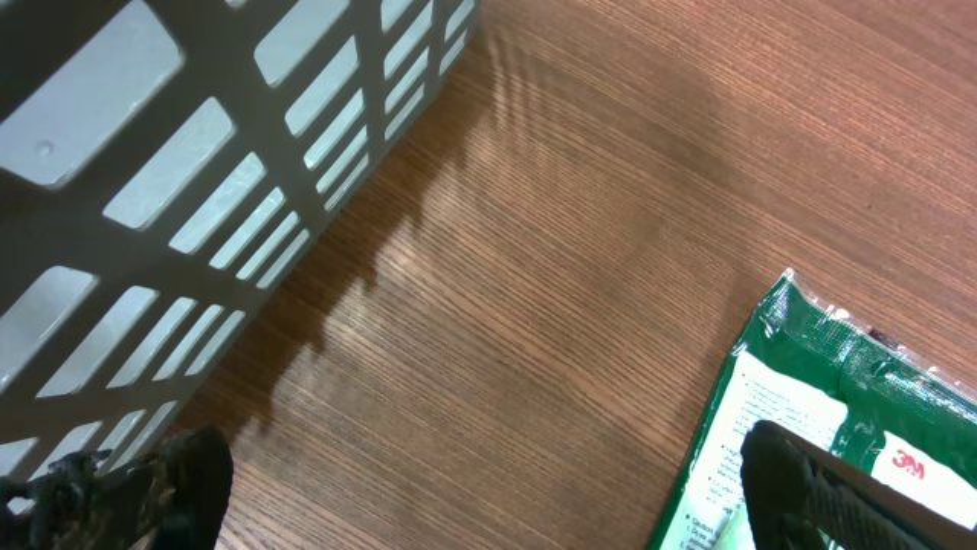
How far does the hand have to reach forward to get level with the grey basket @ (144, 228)? Roughly is fine.
=> 10mm
How far must I translate sideways so my jaws align with the grey basket? Roughly is fine.
=> Left 60mm
In the wrist cam view, is the grey basket up or down from where the gripper points, and by how much? Roughly is fine.
=> Up 42mm
